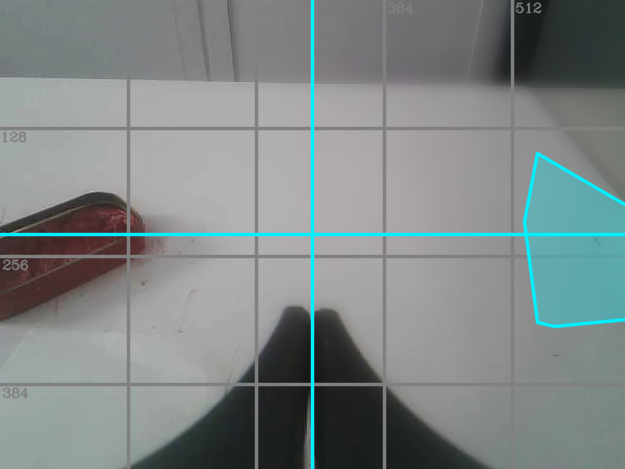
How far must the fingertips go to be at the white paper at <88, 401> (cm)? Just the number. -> 22.0
